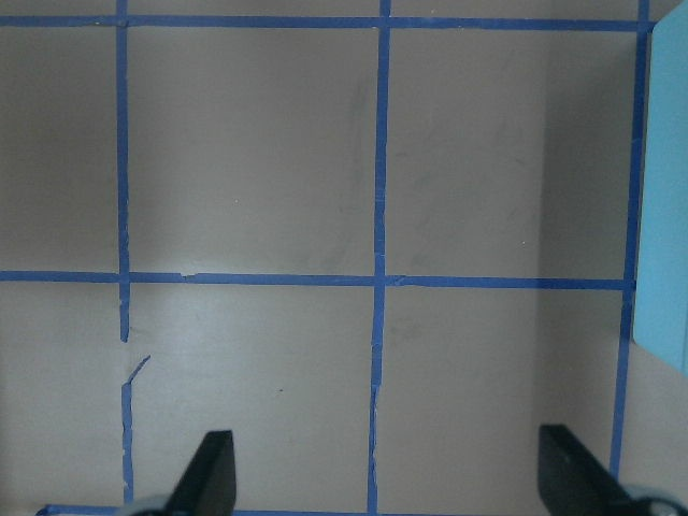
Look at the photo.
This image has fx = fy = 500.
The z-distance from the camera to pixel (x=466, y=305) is 0.485 metres.
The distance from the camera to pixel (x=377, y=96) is 0.467 metres.
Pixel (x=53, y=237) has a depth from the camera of 0.481 metres.
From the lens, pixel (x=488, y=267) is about 0.482 metres away.
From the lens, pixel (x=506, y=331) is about 0.487 metres away.
